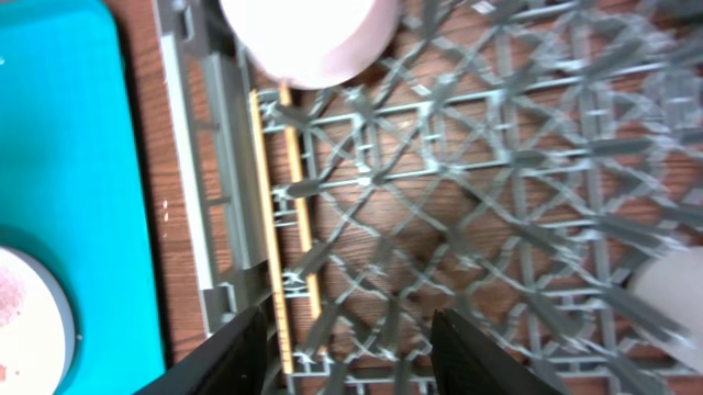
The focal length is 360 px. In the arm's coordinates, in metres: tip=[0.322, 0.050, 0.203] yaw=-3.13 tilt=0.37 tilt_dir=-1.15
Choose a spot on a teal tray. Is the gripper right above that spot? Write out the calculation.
Teal tray: pixel (71, 198)
Where the gripper would land: (387, 216)
Gap right in the picture ≈ -0.317 m
Gap up in the picture ≈ 0.010 m
Picture right, in the arm's axes = (cos(yaw), sin(yaw)) = (cos(-3.13), sin(-3.13)) = (-1.000, -0.012)
Picture up, in the arm's axes = (-sin(yaw), cos(yaw)) = (0.012, -1.000)
Move = gap right · picture right + gap up · picture up = -0.317 · (-1.000, -0.012) + 0.010 · (0.012, -1.000) = (0.317, -0.006) m
Goal = tip + move = (0.322, 0.050) + (0.317, -0.006) = (0.639, 0.044) m
Distance to move = √(0.317² + (-0.006)²) = 0.317 m
Lined up (within 0.02 m)? 0.317 ≥ 0.02, so no
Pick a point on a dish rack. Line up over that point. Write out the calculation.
Dish rack: pixel (491, 164)
Where the gripper would land: (387, 216)
Gap right in the picture ≈ 0.079 m
Gap up in the picture ≈ 0.045 m
Picture right, in the arm's axes = (cos(yaw), sin(yaw)) = (cos(-3.13), sin(-3.13)) = (-1.000, -0.012)
Picture up, in the arm's axes = (-sin(yaw), cos(yaw)) = (0.012, -1.000)
Move = gap right · picture right + gap up · picture up = 0.079 · (-1.000, -0.012) + 0.045 · (0.012, -1.000) = (-0.078, -0.046) m
Goal = tip + move = (0.322, 0.050) + (-0.078, -0.046) = (0.244, 0.004) m
Distance to move = √((-0.078)² + (-0.046)²) = 0.091 m
Lined up already (within 0.02 m)? 0.091 ≥ 0.02, so no
